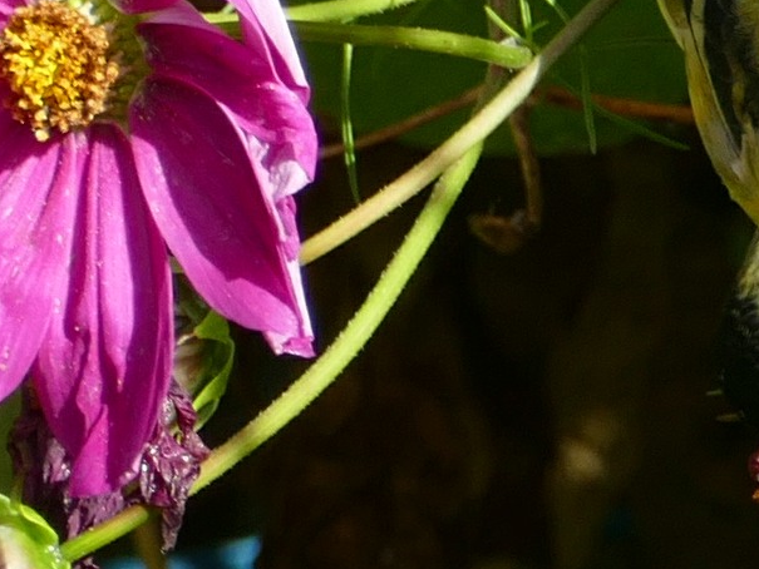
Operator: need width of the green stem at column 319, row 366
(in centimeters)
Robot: 0.3 cm
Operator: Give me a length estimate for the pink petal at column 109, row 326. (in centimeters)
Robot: 4.3 cm
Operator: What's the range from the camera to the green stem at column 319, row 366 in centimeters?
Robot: 33.7 cm
